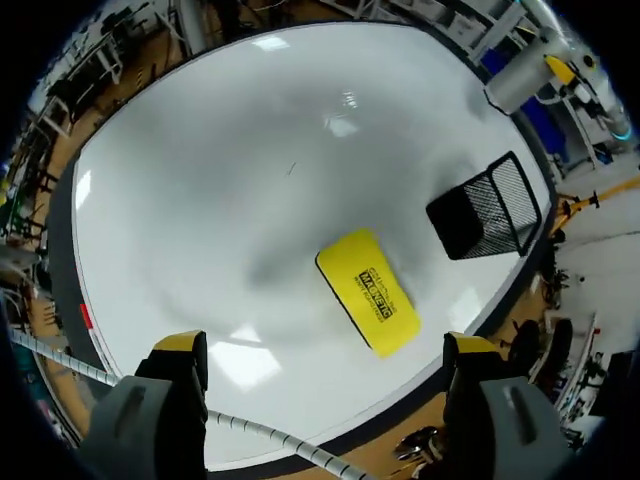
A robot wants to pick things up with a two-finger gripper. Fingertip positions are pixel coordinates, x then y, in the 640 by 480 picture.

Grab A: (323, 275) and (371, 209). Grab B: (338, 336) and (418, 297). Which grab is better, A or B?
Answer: B

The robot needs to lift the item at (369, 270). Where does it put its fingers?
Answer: [[334, 317], [397, 273]]

